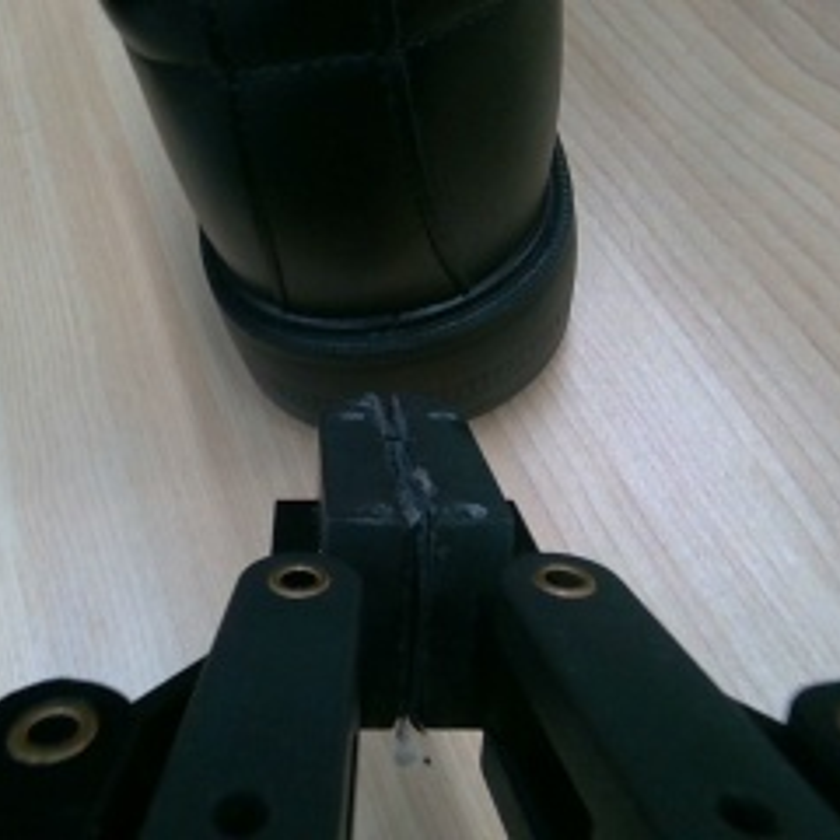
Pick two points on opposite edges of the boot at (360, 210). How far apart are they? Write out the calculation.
Physical span: about 7.2 cm
Edge pixels: (194, 210), (572, 210)
Apparent span = 572 - 194 = 378 px
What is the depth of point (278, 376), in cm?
15.9
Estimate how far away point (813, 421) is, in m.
0.149
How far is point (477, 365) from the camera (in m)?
0.149
